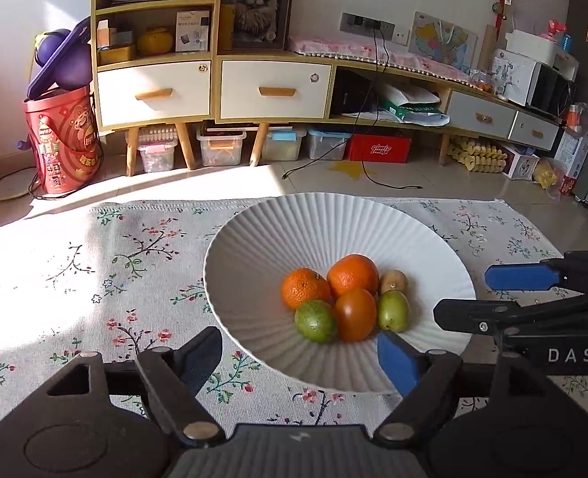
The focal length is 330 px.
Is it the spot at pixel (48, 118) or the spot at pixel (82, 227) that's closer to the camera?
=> the spot at pixel (82, 227)
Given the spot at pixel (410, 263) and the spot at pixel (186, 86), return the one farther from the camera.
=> the spot at pixel (186, 86)
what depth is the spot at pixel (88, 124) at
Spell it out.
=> ninety-three centimetres
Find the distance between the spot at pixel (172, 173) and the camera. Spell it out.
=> one hundred nine centimetres
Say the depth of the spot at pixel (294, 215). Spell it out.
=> thirty-one centimetres
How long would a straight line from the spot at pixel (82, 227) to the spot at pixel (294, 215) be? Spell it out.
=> twenty-one centimetres
